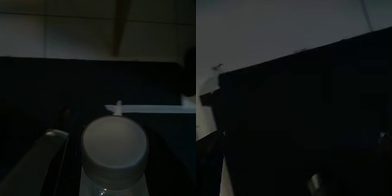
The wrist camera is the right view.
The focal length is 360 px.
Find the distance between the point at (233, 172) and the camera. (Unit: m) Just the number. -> 0.534
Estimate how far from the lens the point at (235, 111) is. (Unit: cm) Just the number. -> 54.7
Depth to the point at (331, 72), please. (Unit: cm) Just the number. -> 55.0
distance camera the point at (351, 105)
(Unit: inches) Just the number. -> 21.3
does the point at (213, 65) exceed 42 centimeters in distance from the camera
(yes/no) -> Yes
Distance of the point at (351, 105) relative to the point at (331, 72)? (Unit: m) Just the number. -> 0.059
